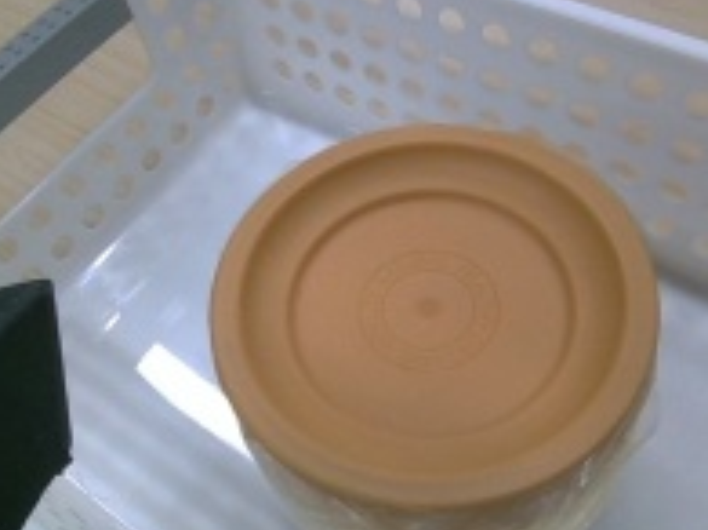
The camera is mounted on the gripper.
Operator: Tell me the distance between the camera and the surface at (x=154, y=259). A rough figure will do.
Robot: Approximately 26 centimeters.
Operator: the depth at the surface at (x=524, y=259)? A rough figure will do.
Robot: Approximately 15 centimeters.
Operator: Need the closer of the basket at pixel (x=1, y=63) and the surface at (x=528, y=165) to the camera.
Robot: The surface at (x=528, y=165).
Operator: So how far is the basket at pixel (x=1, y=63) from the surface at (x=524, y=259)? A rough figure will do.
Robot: Approximately 15 centimeters.
